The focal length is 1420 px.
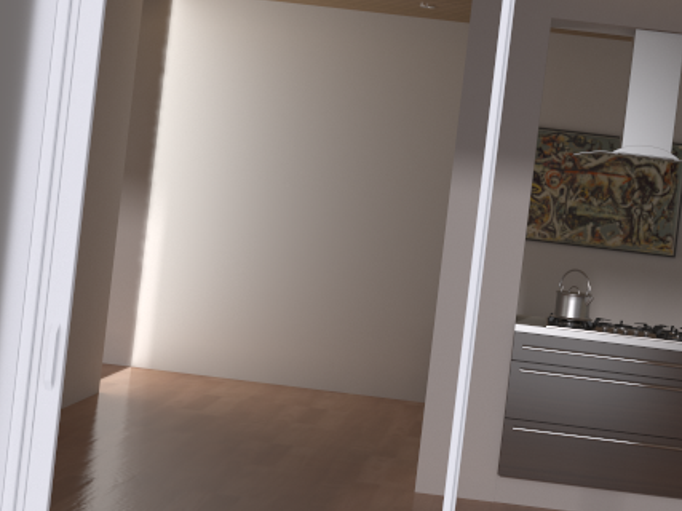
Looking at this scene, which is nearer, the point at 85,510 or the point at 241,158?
the point at 85,510

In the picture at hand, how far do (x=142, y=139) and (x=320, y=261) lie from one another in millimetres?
1532

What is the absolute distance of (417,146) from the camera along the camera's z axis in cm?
999

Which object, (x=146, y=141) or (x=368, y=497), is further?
(x=146, y=141)

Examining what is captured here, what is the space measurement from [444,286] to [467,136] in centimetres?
76

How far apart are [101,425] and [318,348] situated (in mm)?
2416

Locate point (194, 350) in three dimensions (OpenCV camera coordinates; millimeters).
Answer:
(-1037, 674, 10262)

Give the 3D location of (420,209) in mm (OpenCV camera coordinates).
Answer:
(565, -322, 10002)

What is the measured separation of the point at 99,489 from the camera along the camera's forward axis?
21.5ft

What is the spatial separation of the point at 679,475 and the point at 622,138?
170cm

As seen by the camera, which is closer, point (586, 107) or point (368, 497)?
point (368, 497)

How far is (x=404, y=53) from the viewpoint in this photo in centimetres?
997

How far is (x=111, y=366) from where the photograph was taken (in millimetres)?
10236

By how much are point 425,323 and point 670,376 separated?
11.0 feet

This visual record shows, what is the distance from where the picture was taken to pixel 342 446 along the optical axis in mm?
8131

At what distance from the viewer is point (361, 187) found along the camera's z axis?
396 inches

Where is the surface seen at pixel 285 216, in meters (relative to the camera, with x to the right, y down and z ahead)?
(-0.39, -0.28, 10.14)

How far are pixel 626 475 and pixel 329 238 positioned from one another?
3.73 meters

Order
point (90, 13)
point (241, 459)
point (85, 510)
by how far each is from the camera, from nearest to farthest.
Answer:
1. point (90, 13)
2. point (85, 510)
3. point (241, 459)

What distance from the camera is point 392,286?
10053 millimetres

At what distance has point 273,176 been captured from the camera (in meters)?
10.1

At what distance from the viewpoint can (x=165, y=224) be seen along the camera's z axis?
33.7 ft

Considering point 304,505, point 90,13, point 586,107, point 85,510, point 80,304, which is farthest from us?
point 586,107
